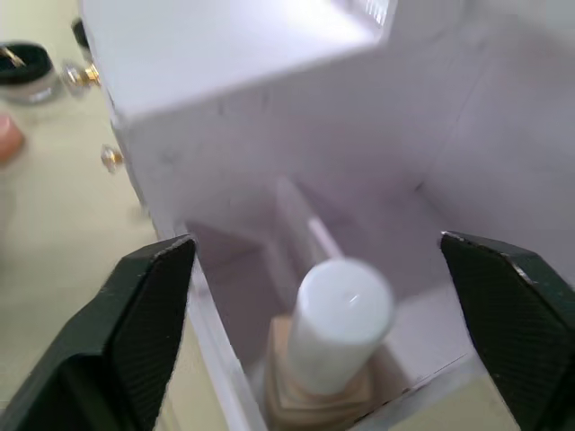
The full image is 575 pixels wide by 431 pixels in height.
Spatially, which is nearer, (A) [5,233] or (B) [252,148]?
(B) [252,148]

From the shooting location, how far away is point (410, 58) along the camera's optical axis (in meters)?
0.161

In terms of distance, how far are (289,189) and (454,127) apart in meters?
0.113

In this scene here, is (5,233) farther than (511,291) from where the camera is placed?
Yes

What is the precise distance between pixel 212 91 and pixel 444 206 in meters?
0.170

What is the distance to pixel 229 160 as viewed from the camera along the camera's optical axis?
15.3 centimetres

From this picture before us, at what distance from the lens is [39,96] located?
0.311 meters

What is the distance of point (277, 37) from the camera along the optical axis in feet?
0.558

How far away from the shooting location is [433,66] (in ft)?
0.563

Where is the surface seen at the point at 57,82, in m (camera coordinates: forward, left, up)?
(0.326, 0.216, 0.122)

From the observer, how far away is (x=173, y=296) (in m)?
0.081

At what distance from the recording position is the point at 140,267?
7.1 centimetres

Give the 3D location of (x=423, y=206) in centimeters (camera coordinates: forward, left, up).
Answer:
(24.6, -9.6, 0.4)

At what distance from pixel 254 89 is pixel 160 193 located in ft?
0.195

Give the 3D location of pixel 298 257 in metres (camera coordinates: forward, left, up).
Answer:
(0.190, -0.006, -0.024)

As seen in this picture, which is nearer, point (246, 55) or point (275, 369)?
point (275, 369)

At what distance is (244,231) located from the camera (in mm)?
194

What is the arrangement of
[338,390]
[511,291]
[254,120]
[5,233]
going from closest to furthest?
[511,291] < [338,390] < [254,120] < [5,233]

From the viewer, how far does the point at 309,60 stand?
147 millimetres

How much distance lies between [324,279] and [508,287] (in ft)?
0.149

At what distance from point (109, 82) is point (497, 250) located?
14.8 cm

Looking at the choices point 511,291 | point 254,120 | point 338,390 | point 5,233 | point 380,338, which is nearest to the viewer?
point 511,291

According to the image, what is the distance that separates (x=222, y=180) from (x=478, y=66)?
0.148m
